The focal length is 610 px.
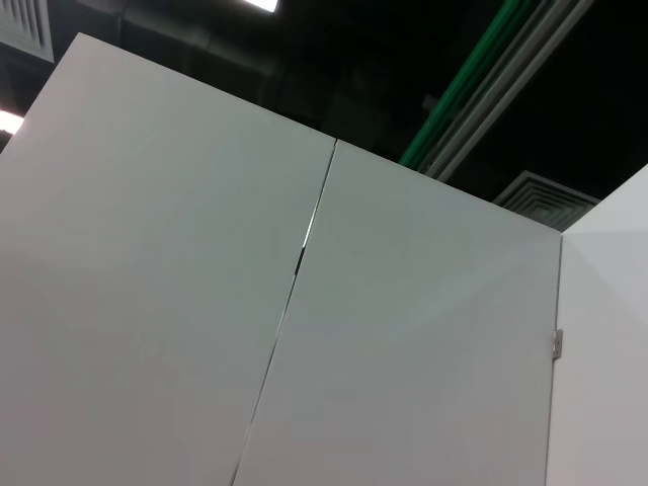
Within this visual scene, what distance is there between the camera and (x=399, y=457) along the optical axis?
74.6 centimetres

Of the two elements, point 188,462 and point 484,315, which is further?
point 484,315

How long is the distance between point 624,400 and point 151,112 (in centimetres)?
71.1

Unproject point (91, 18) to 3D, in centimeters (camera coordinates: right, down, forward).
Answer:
(-114.1, -107.8, 295.4)

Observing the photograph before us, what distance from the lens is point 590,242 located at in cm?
94.5

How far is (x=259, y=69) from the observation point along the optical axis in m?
3.075

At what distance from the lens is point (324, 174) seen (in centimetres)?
89.3

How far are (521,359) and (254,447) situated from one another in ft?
1.312

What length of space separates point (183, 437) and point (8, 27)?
9.499 ft

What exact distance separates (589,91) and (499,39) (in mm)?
542

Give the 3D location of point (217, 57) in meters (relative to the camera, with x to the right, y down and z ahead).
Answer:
(-0.563, -0.928, 3.053)

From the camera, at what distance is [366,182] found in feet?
2.994

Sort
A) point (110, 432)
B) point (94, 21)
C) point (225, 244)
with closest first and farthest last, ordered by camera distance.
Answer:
point (110, 432) → point (225, 244) → point (94, 21)

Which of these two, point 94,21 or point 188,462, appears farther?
point 94,21

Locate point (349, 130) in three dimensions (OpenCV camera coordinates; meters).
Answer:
(0.103, -0.622, 3.326)

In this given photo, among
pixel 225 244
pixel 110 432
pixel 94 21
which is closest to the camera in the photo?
pixel 110 432

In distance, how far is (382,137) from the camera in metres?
3.336

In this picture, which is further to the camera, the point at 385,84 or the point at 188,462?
the point at 385,84

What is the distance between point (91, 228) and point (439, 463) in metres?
0.513

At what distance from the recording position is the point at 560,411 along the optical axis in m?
0.842

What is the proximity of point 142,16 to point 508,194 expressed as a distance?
2097 mm

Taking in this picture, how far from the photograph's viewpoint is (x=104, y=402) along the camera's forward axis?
2.208 ft

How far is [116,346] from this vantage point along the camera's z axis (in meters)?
0.700
